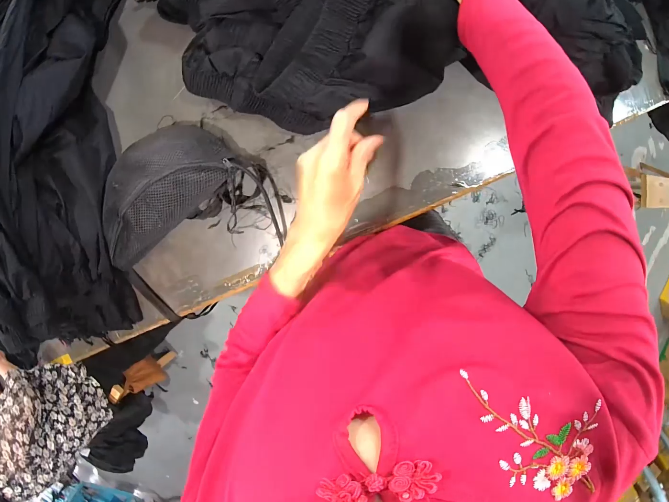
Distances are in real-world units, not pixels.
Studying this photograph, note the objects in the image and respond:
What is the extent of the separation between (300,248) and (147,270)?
0.330 meters

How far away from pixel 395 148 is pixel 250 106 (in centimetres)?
19.9

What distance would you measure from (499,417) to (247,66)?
1.262 ft

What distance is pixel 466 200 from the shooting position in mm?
1131

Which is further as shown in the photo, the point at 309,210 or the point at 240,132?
the point at 240,132

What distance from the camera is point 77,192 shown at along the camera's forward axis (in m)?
0.309

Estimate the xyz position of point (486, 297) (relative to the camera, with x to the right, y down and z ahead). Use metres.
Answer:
(0.121, 0.036, 0.209)

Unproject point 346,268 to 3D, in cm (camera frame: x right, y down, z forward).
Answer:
(1.4, 2.1, 34.6)

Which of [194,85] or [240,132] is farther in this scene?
[240,132]

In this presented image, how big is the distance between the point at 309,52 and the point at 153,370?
144.7cm

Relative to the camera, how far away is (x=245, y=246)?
1.354ft

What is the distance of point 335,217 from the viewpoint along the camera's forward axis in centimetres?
25.8

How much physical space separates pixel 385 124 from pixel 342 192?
0.181 m

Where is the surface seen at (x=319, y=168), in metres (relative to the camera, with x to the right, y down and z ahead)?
(-0.012, -0.067, 0.234)

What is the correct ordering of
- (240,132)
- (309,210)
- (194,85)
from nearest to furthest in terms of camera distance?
1. (309,210)
2. (194,85)
3. (240,132)

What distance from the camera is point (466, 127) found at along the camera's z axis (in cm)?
36.9

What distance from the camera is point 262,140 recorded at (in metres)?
0.373

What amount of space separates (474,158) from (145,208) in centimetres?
45.7

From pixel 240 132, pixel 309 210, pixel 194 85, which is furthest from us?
pixel 240 132

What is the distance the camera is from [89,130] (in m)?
0.330

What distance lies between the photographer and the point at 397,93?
277mm

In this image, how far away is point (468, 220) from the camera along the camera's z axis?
115.2 cm
